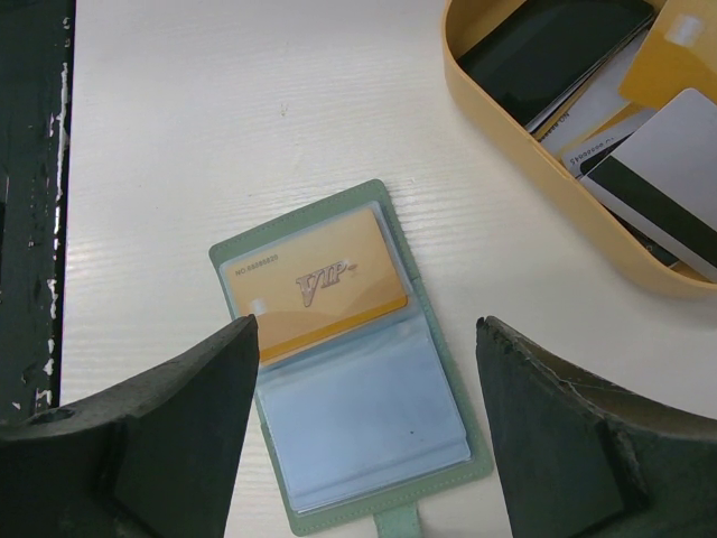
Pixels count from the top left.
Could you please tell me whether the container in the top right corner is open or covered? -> The container is open at the top.
Find the depth of the gold card near (313, 280). Answer in metres. Round it. -> approx. 0.25 metres
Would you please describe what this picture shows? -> A green-edged holder with a gold VIP card in it lies on a whitish surface between two dark gripper fingers, with a tan container of assorted cards at the top right.
